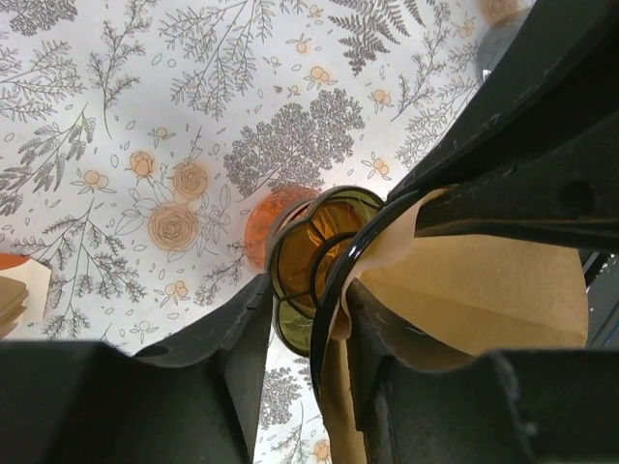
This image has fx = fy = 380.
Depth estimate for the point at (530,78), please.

8.0 cm

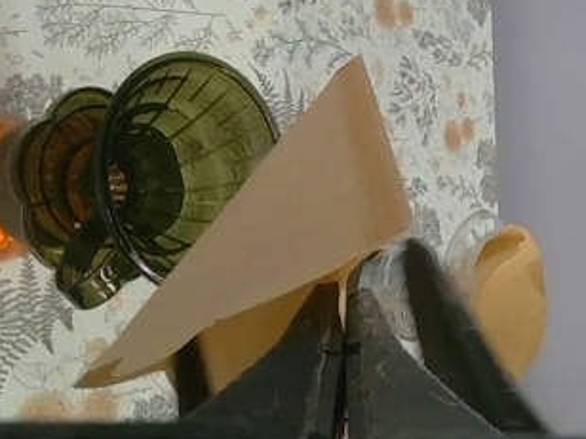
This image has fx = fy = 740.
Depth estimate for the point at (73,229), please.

32.4 cm

